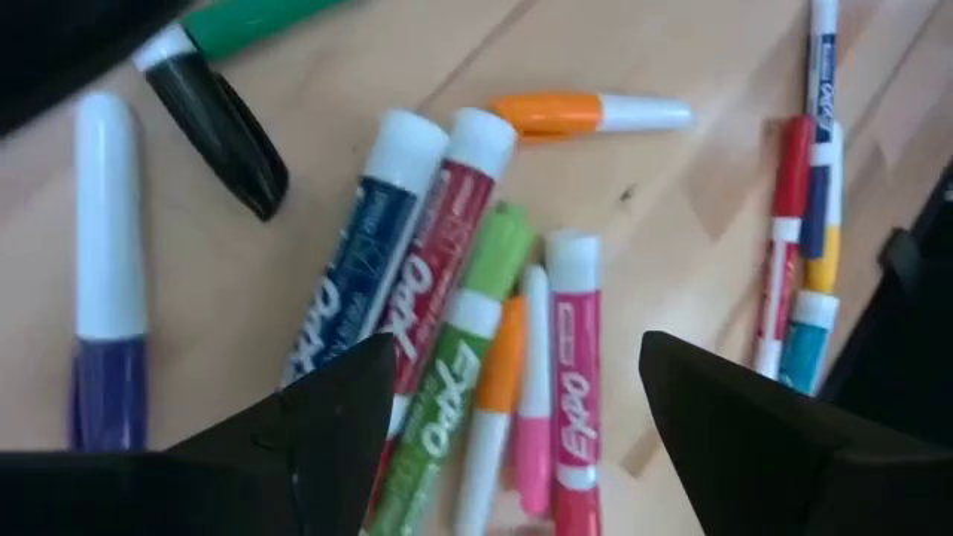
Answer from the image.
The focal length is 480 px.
Operator: Give the end-effector-frame move to the pink marker at <574, 255>, all three parts. Answer in inches. No need to be exact. Reply in plain English.
Robot: The displacement from the fingertips to the pink marker at <574, 255> in the end-effector frame is 1 inch to the right, 0 inches up and 2 inches forward.
Operator: Tell the distance of the fingers tips to the blue marker at <352, 292>. Answer in inches. No need to be exact. Reply in plain English.
Robot: Measured at the fingertips, my distance to the blue marker at <352, 292> is 2 inches.
